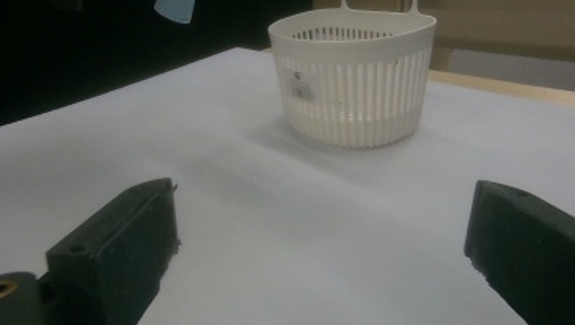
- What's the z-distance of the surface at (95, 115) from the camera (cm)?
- 45.3 centimeters
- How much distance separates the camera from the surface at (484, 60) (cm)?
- 141.7 centimeters
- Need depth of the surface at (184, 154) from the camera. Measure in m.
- 0.348 meters
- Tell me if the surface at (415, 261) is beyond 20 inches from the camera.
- Nope
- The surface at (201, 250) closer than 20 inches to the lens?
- Yep
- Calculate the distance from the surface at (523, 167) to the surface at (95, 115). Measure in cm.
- 48.7 centimeters
